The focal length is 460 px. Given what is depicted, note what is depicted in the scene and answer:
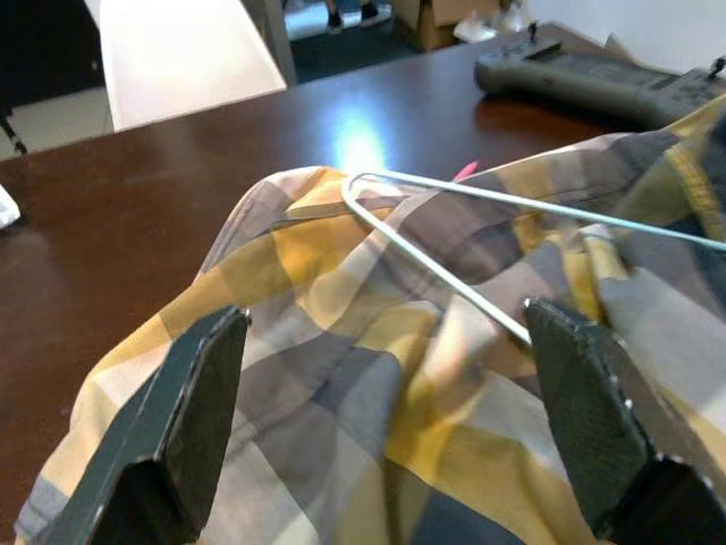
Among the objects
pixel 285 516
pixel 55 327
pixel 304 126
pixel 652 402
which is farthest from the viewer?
pixel 304 126

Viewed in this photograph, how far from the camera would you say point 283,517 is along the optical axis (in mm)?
172

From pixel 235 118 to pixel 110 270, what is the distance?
0.271 m

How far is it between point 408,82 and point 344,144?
5.86 inches

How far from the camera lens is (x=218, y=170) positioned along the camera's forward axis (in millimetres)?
488

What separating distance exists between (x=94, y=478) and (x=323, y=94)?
577 millimetres

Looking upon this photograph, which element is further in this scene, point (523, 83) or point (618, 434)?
point (523, 83)

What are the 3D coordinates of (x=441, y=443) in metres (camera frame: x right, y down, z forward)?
(0.028, 0.064, 0.170)

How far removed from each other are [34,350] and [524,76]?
0.505 meters

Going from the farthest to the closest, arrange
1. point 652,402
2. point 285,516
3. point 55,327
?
point 55,327, point 285,516, point 652,402

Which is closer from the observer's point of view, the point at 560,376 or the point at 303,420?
the point at 560,376

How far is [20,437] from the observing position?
0.926 feet

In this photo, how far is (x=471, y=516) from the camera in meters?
0.149

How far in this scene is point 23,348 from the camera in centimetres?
34.1

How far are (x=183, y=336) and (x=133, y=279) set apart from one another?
1.082 feet

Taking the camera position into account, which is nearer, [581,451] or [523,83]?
[581,451]

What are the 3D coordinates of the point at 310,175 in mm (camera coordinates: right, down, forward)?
(-33, -57, 276)

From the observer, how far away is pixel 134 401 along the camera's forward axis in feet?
0.242

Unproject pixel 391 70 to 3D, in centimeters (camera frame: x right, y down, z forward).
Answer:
(3.5, -25.9, 59.5)

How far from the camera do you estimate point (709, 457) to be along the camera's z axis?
6.3 cm

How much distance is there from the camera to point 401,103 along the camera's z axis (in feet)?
1.732

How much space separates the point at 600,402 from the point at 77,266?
1.451ft

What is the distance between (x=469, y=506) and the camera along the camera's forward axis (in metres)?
0.151
